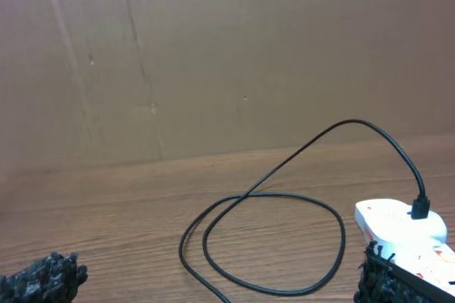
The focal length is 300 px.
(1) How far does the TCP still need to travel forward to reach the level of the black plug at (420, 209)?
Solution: About 16.7 centimeters.
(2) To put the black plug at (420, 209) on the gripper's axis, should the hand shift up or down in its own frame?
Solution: You'd move down.
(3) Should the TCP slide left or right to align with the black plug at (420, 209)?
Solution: Easy: right.
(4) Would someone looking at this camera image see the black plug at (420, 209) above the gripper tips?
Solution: Yes.
